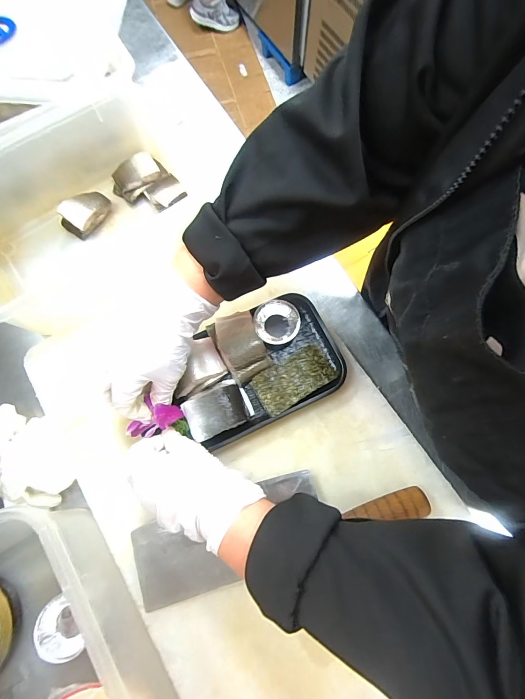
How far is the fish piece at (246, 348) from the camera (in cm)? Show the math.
Edges: (218, 318), (247, 383)
Physical span: about 8.3 cm
Apparent span = sqrt((247 - 218)^2 + (383 - 318)^2) = 71 px
Focal length: about 330 px
Distance from the camera = focal length * physical span / apparent span = 330 * 8.3 / 71 = 38.6 cm
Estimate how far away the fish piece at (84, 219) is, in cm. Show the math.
Edges: (103, 194), (66, 231)
Physical span: about 7.4 cm
Apparent span = sqrt((103 - 66)^2 + (231 - 194)^2) = 52 px
Distance from the camera = focal length * physical span / apparent span = 330 * 7.4 / 52 = 47.0 cm
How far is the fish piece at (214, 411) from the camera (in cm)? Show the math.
Edges: (187, 423), (242, 398)
Physical span: about 6.6 cm
Apparent span = sqrt((242 - 187)^2 + (423 - 398)^2) = 60 px
Distance from the camera = focal length * physical span / apparent span = 330 * 6.6 / 60 = 36.3 cm
